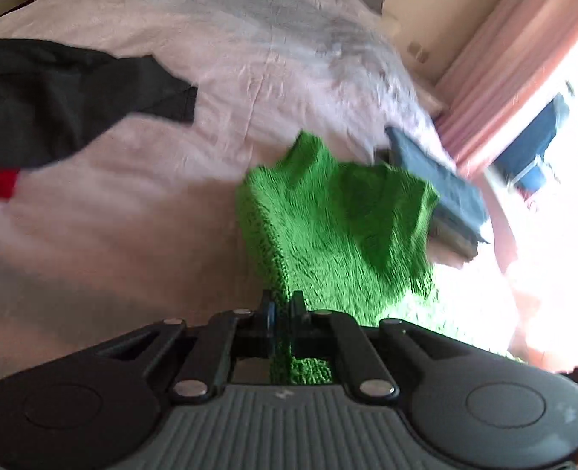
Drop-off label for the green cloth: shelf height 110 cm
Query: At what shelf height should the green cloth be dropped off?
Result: 110 cm
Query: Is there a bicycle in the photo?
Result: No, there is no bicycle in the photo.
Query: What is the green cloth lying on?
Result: The green cloth is lying on a pale, pinkish patterned fabric surface.
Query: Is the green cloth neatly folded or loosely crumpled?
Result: Loosely crumpled
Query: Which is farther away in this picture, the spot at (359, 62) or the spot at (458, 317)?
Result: spot at (359, 62)
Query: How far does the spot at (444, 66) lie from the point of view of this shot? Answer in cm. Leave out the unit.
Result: 176.1
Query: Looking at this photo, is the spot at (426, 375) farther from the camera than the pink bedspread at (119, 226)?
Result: no
